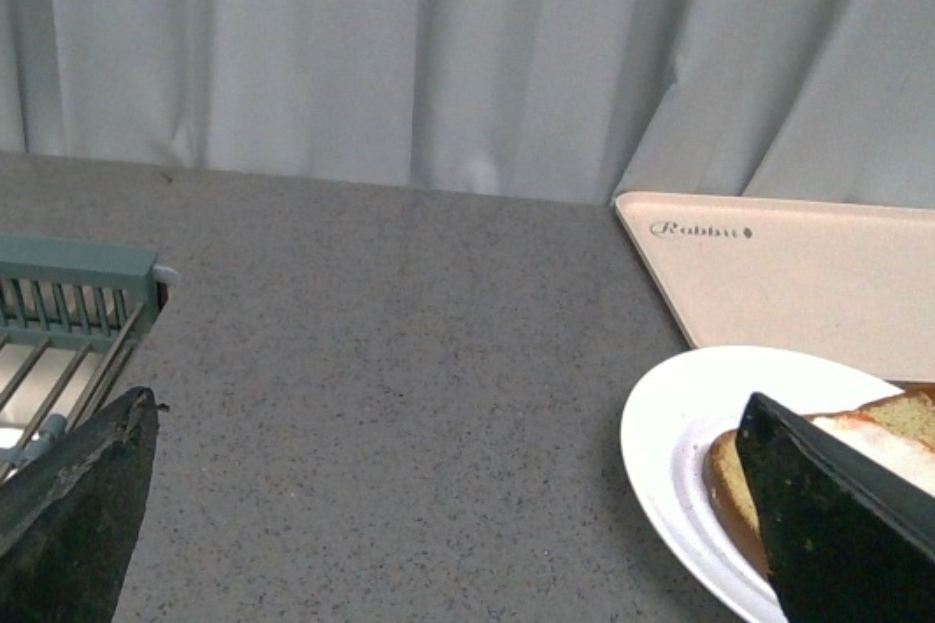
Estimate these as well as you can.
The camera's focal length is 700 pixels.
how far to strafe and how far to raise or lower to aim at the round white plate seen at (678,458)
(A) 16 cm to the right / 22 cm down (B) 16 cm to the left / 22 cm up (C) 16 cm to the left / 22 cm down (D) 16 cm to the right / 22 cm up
(A) 16 cm to the right / 22 cm down
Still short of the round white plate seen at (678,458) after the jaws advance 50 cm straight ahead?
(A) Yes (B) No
(B) No
